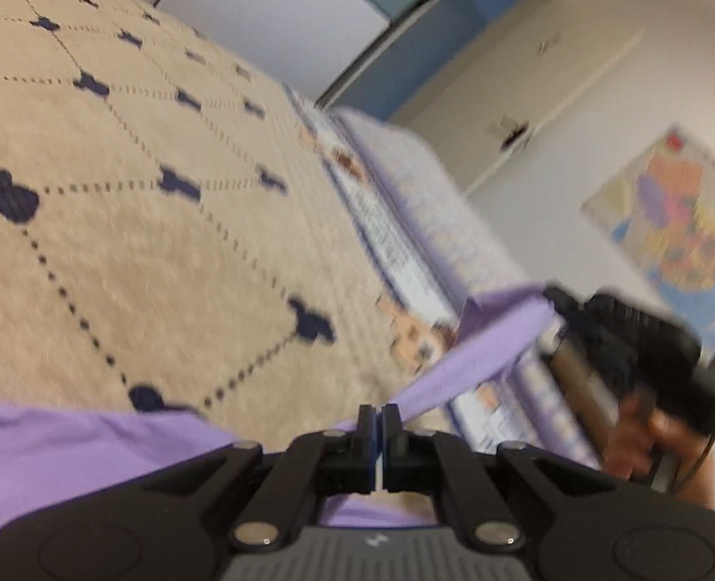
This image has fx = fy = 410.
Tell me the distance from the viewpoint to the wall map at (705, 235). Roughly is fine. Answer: about 134 centimeters
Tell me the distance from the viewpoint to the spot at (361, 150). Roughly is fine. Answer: about 121 centimeters
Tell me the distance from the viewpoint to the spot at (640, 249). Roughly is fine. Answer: about 156 centimeters
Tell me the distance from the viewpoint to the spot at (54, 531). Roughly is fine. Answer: about 5 centimeters
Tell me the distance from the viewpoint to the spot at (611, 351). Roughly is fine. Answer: about 29 centimeters
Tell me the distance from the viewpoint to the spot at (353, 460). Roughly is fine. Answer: about 10 centimeters
